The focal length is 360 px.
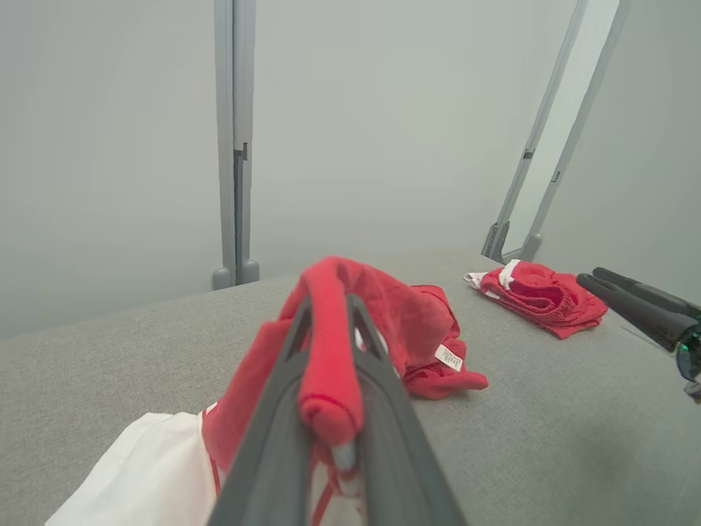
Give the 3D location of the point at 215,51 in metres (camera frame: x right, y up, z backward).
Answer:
(-0.225, 0.353, -0.598)

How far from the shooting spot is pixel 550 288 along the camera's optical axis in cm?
50.4

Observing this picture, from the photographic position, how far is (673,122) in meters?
0.884

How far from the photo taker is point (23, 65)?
0.460m

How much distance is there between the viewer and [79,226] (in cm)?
58.1

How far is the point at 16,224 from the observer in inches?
20.78

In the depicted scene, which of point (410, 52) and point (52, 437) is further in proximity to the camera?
point (410, 52)

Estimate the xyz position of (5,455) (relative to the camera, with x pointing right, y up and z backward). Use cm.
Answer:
(-25.9, -14.4, -24.1)

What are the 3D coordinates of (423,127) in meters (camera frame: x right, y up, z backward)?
(0.186, 0.347, -0.941)

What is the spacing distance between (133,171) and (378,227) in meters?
0.614

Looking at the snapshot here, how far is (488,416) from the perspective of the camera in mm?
349

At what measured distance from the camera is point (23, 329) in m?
0.590

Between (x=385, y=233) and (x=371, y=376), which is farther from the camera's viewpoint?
(x=385, y=233)

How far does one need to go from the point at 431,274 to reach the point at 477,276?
74mm

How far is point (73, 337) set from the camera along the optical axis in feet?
1.230

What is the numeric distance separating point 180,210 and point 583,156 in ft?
3.675

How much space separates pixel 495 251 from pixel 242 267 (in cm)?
97.6

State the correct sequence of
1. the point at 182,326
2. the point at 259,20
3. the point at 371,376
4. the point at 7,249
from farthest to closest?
the point at 259,20, the point at 7,249, the point at 182,326, the point at 371,376

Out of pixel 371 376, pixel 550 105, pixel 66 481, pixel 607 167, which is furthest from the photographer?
pixel 550 105

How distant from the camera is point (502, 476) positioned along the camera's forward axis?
298mm

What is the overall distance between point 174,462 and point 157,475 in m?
0.012

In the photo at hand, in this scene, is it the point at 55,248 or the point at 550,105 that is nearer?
the point at 55,248

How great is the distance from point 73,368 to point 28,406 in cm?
5.0
